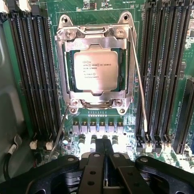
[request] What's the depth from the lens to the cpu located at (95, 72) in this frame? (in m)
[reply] 0.159 m
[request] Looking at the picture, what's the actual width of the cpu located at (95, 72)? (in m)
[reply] 0.044 m
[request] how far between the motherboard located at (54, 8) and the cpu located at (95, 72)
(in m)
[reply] 0.070 m
